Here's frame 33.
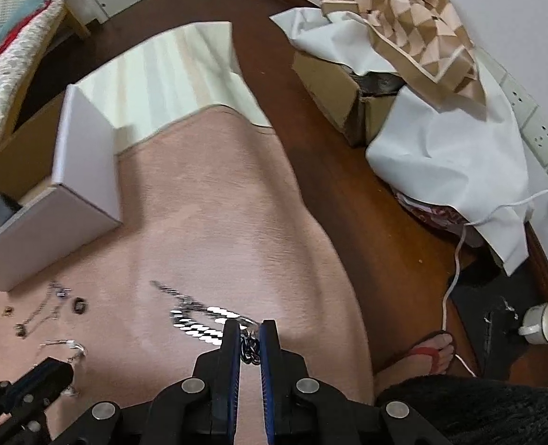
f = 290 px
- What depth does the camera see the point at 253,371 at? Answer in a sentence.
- From the look of it, the point at 253,371 is 15.0 cm from the camera.
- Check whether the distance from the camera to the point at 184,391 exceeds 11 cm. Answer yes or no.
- no
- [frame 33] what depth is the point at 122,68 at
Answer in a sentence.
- In camera coordinates, the point at 122,68 has a depth of 30.1 cm.
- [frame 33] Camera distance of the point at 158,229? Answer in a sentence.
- The point at 158,229 is at a depth of 19.5 cm.
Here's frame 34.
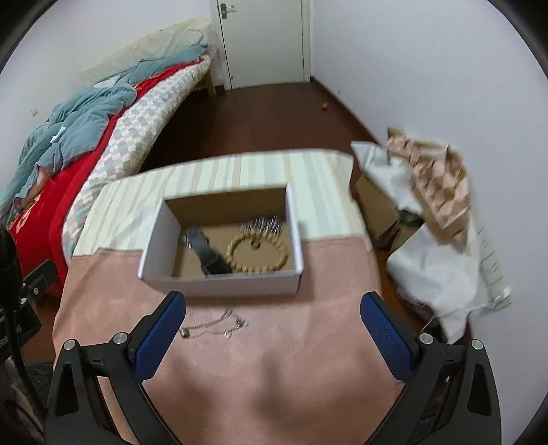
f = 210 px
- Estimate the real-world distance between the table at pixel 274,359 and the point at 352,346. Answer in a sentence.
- The estimated distance from the point at 352,346 to the table at pixel 274,359 is 9.3 cm.
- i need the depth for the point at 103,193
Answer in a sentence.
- The point at 103,193 lies at roughly 39.7 cm from the camera.
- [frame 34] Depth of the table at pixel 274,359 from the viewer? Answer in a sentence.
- The table at pixel 274,359 is at a depth of 21.2 cm.
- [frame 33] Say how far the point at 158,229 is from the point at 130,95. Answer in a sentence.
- The distance separating the point at 158,229 and the point at 130,95 is roughly 18.0 cm.
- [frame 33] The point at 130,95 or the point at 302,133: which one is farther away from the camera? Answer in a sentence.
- For the point at 130,95 versus the point at 302,133, the deeper object is the point at 302,133.
